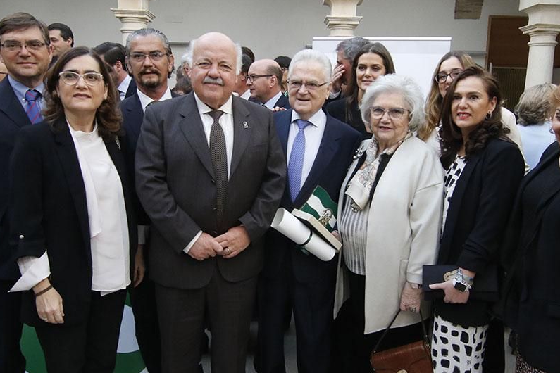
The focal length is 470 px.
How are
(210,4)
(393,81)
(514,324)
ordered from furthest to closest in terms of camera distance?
(210,4), (393,81), (514,324)

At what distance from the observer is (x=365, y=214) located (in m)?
2.28

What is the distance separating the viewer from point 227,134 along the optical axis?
2.15 meters

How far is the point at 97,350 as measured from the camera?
84.1 inches

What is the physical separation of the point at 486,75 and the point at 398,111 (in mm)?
420

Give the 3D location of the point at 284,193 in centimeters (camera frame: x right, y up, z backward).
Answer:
(3, -4, -242)

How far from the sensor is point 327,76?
2.50m

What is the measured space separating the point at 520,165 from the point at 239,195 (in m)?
1.24

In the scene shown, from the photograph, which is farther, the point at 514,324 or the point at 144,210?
the point at 144,210

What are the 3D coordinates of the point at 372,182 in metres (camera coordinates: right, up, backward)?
(0.45, 0.02, -2.26)

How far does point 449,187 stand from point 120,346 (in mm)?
2012

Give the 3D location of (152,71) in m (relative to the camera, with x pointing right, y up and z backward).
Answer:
(-0.73, 0.66, -2.70)

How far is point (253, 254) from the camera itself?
223 centimetres

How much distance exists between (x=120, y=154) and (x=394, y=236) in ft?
4.33

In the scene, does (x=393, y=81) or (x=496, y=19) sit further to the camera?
(x=496, y=19)

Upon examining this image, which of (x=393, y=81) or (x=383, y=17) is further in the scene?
(x=383, y=17)

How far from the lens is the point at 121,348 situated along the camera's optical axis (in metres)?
2.70

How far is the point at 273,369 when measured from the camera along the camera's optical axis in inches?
103

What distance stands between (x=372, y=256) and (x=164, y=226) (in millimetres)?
973

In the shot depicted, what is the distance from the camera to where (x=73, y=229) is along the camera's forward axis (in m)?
1.95

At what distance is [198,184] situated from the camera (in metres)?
2.06

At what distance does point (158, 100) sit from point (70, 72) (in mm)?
889

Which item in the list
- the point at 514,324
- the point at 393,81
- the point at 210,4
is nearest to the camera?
the point at 514,324
